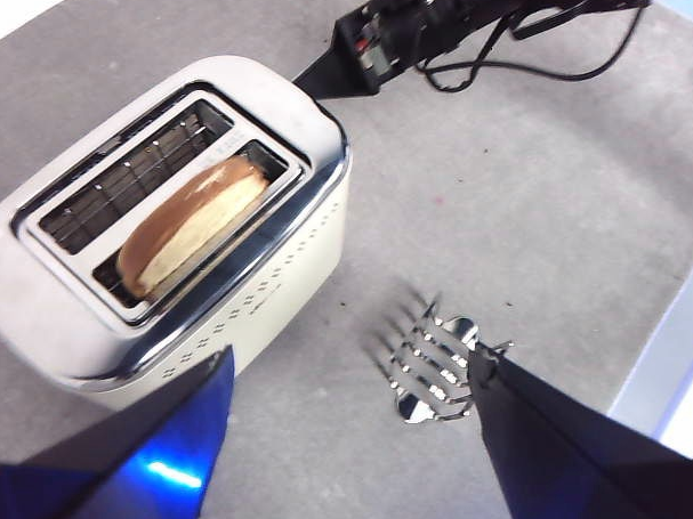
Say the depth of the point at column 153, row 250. 286 millimeters
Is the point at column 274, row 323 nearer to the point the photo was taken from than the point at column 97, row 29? yep
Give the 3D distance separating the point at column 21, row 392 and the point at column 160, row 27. 443 millimeters
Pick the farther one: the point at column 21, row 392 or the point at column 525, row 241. the point at column 525, row 241
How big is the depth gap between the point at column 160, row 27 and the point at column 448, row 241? 97 millimeters
